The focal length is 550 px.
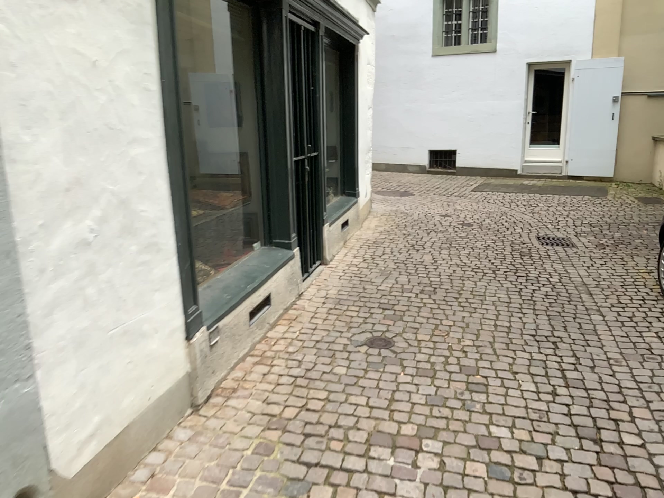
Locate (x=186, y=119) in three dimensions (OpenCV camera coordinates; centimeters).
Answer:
(-101, -94, 402)

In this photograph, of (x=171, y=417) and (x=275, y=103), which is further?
(x=275, y=103)

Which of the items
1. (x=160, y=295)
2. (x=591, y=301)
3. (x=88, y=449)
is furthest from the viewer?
(x=591, y=301)

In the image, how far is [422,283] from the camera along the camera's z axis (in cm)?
483

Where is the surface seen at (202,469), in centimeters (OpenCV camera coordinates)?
(-51, 90, 227)

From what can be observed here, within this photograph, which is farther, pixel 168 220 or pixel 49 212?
pixel 168 220

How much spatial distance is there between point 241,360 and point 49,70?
2014 mm

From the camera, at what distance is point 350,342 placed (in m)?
3.57

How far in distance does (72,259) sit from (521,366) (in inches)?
98.9

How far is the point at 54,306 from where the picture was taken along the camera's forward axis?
181cm

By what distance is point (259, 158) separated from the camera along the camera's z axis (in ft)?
13.3

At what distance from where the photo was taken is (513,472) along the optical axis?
7.48 feet

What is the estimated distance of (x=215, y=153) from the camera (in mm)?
4098

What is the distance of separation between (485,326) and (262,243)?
5.68 ft

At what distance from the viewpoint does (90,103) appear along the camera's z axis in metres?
1.97

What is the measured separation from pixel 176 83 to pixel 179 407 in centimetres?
153

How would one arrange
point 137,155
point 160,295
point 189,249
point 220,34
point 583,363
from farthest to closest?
1. point 220,34
2. point 583,363
3. point 189,249
4. point 160,295
5. point 137,155

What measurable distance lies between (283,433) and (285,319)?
4.86 ft

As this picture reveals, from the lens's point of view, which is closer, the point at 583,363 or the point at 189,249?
the point at 189,249

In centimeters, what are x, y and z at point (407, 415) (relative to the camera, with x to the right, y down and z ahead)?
(40, 81, 271)

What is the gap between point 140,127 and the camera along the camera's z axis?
228cm

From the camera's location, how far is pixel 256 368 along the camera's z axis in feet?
10.5

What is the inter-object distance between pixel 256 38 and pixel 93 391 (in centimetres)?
276
